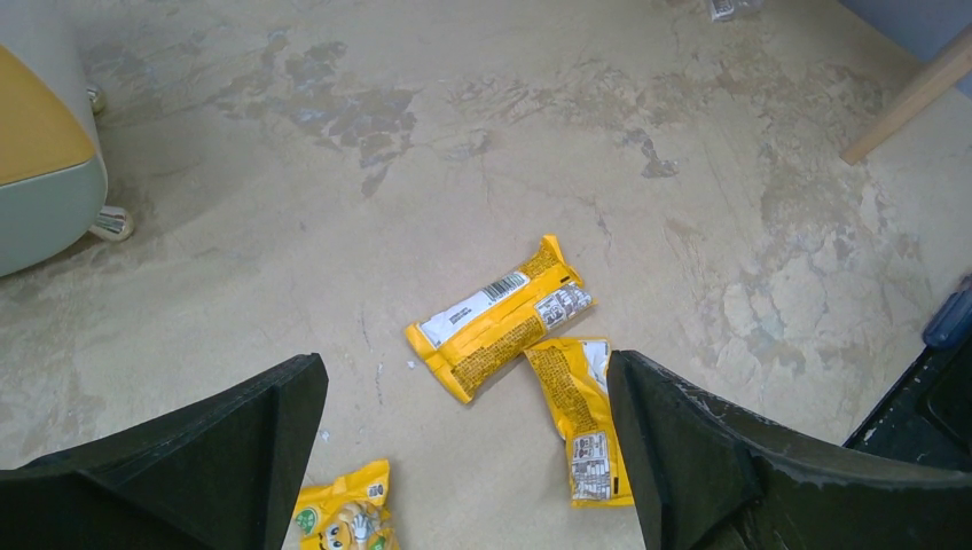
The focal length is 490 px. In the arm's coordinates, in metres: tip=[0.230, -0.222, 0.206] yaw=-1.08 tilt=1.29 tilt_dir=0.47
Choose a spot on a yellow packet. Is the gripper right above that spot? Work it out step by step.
Yellow packet: pixel (477, 335)
Going straight down, the gripper lands at: (452, 449)
Gap right in the picture ~ 0.013 m
Gap up in the picture ~ 0.070 m
Picture right, in the arm's axes = (cos(yaw), sin(yaw)) = (cos(-1.08), sin(-1.08)) = (0.471, -0.882)
Picture up, in the arm's axes = (-sin(yaw), cos(yaw)) = (0.882, 0.471)
Move = gap right * picture right + gap up * picture up = 0.013 * (0.471, -0.882) + 0.070 * (0.882, 0.471) = (0.068, 0.022) m
New position = tip + move = (0.230, -0.222) + (0.068, 0.022) = (0.298, -0.200) m
Length of the move = sqrt(0.068**2 + 0.022**2) = 0.071 m
Lined up (within 0.02 m)? 0.071 >= 0.02, so no
